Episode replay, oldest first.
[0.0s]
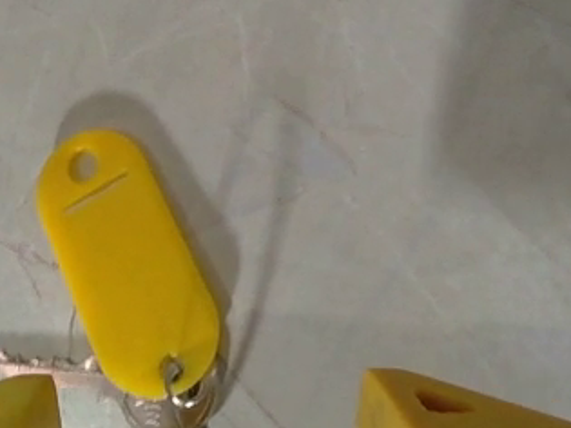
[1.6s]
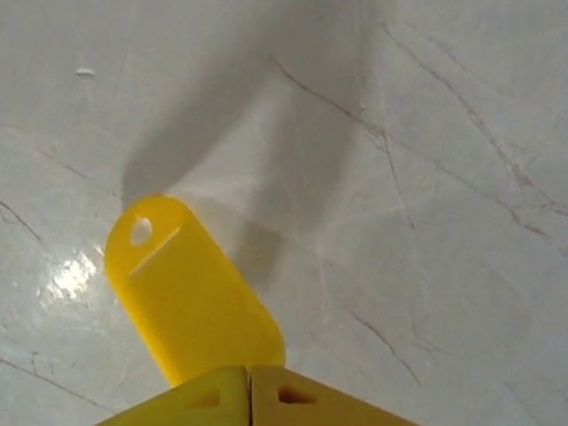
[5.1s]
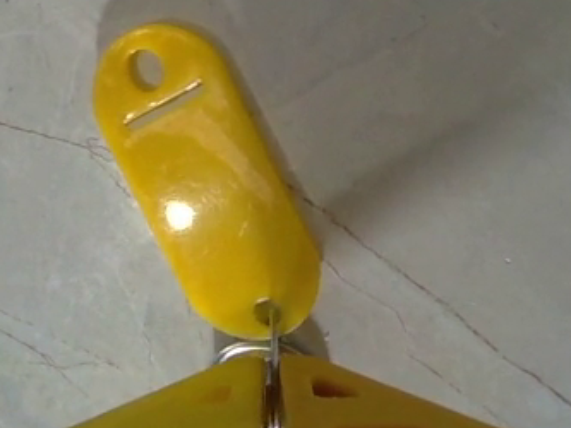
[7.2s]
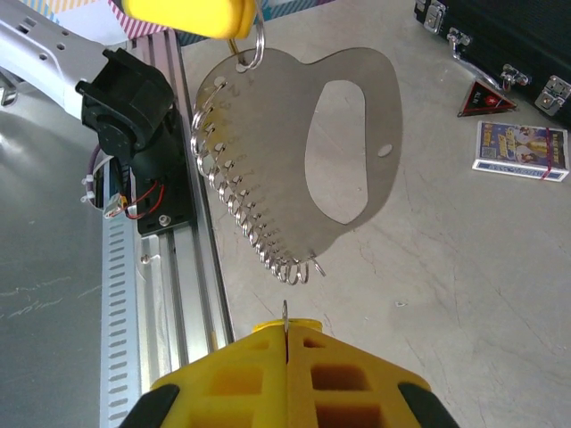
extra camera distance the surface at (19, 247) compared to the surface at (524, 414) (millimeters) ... 154
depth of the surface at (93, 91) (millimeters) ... 321
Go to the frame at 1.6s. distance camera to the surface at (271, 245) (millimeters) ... 121
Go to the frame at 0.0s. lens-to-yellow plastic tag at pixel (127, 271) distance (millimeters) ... 118
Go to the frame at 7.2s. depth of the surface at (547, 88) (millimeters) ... 384
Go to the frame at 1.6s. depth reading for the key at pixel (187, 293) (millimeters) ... 112
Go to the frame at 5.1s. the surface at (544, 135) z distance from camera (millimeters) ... 84
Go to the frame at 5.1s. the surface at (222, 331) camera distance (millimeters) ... 105
